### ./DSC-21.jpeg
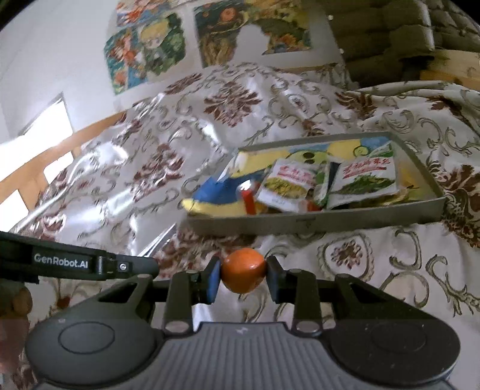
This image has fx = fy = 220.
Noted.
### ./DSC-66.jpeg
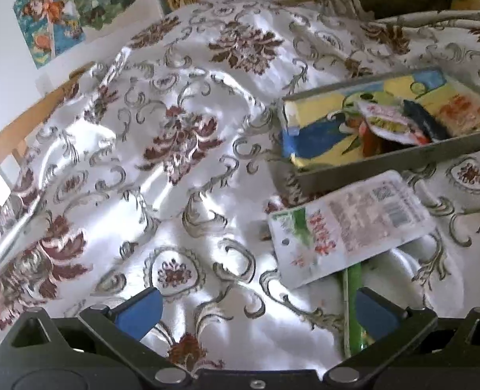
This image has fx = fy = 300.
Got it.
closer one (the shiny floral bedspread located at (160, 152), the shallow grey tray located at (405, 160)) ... The shallow grey tray.
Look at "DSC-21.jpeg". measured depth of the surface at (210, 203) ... 36.3cm.
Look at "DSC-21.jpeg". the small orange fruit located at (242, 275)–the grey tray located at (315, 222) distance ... 15.5cm.
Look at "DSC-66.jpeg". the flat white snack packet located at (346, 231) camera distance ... 27.1cm.
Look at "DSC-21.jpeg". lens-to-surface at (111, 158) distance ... 55.9cm.
